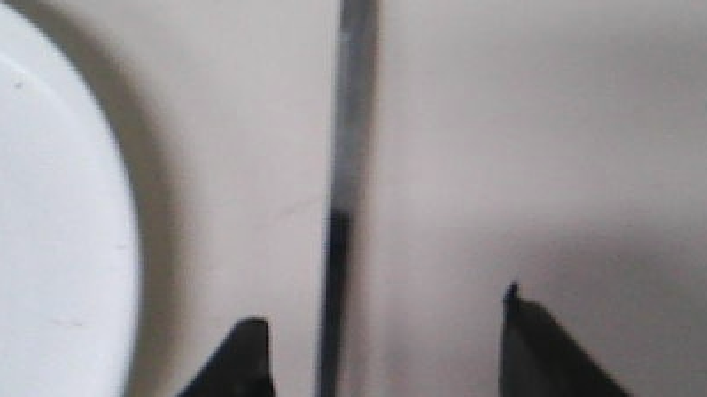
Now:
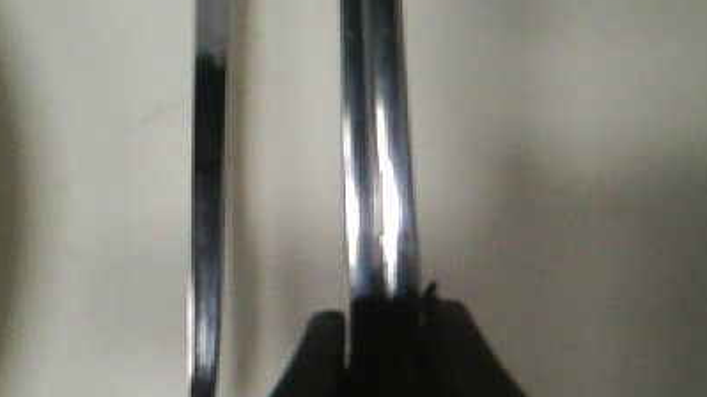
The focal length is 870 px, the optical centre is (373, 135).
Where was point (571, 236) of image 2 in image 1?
[633, 320]
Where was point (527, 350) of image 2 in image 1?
out of view
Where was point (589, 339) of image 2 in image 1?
out of view
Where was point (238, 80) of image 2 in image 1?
[361, 186]
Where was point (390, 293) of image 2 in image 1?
moved
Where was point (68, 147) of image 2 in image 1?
[219, 235]
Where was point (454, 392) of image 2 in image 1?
on the gripper
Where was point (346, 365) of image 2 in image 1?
on the gripper
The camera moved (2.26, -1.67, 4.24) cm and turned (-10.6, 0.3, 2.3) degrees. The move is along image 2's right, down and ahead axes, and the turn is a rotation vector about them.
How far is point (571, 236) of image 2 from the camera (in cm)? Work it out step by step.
In image 1: (633, 320)
Lens distortion: small
With the camera's turn undone = (633, 320) rotated by (10.6, -0.3, -2.3) degrees = (627, 146)
Parallax in y = 146 - 236 = -90 px
Pixels from centre = 146 - 135 = 11 px
Depth = (focal length * move down - pixels from centre * move ahead) / parallax = (870 * (-1.67) - 11 * 4.24) / (-90) = (-1452.9 - 46.64) / (-90) = -1499.54 / (-90) = 16.7 cm
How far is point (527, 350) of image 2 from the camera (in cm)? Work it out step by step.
In image 1: out of view, so can't triangulate
Depth: about 16.2 cm
